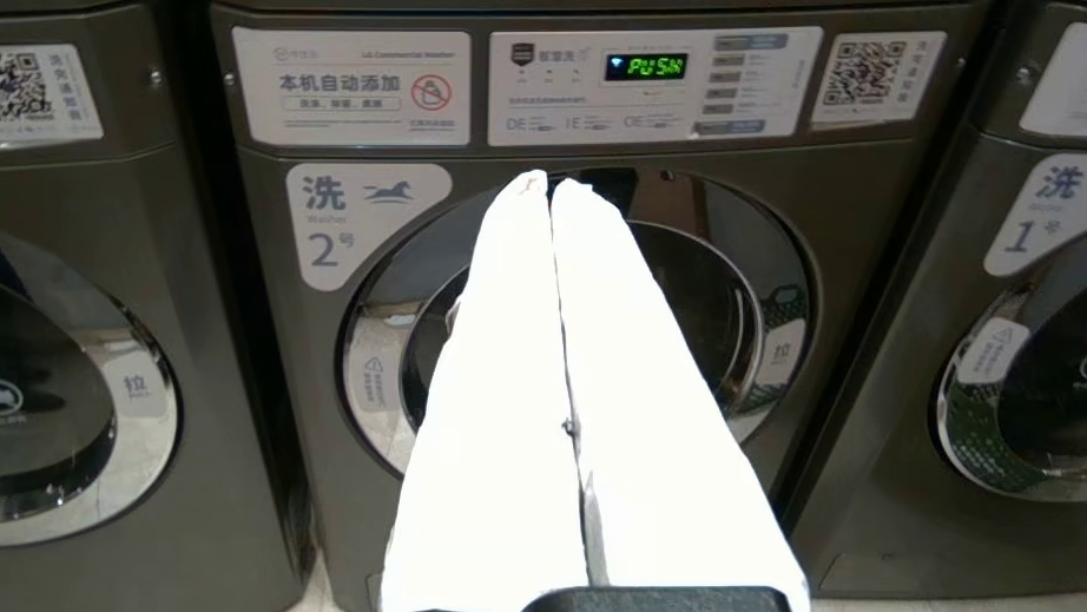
max dimension of the drying-instruction label near x=343, y=90 - 18.9 centimeters
the drying-instruction label near x=343, y=90 camera range - 64.3 centimeters
